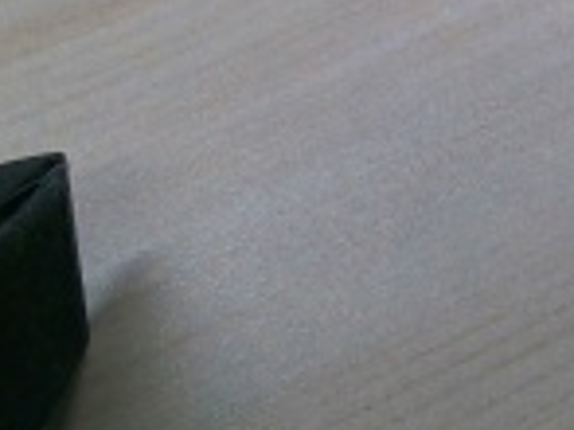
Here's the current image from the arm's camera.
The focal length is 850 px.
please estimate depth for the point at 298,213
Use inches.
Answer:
4.2 inches
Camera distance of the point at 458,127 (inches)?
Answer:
4.3 inches
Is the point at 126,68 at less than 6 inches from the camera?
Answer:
yes
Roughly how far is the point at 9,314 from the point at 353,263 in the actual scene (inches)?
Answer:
1.6 inches
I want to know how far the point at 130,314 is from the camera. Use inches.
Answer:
4.2 inches
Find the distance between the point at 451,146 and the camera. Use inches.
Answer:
4.2 inches
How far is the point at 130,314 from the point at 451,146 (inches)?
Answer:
1.7 inches
